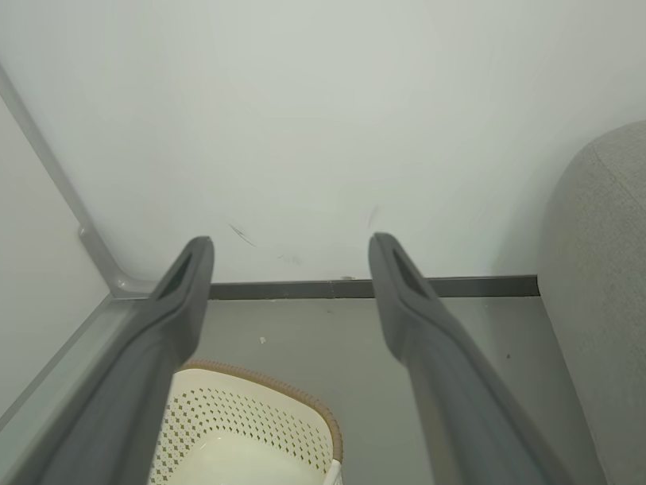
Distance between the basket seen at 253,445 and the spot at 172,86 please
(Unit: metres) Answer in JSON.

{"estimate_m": 0.536}

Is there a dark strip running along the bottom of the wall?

Yes, a dark strip runs along the base of the wall.

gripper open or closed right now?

open, nothing held

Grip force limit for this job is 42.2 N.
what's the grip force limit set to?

The grip force limit is 42.2 N.

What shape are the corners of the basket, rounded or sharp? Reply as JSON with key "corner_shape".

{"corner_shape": "rounded"}

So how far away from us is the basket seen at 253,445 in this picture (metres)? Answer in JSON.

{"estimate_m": 0.546}

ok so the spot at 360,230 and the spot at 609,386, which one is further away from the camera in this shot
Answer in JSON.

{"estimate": "spot at 360,230"}

